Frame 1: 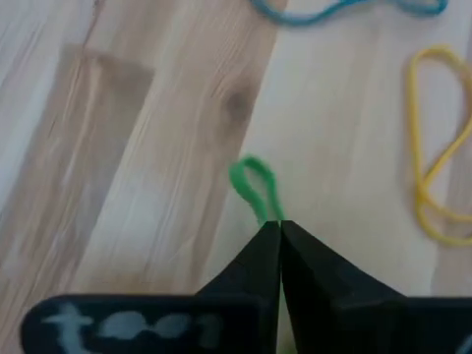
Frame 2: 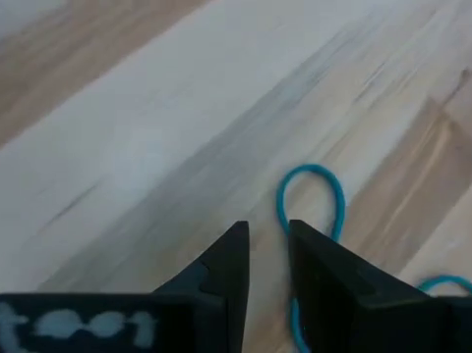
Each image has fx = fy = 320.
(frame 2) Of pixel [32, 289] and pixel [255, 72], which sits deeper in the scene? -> Pixel [255, 72], by depth.
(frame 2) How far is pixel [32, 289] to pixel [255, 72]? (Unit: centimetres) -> I get 10.8cm.
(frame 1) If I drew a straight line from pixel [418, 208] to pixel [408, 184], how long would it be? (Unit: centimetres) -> About 1.0cm, straight-line.
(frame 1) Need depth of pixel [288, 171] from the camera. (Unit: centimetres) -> Maybe 12.7cm.
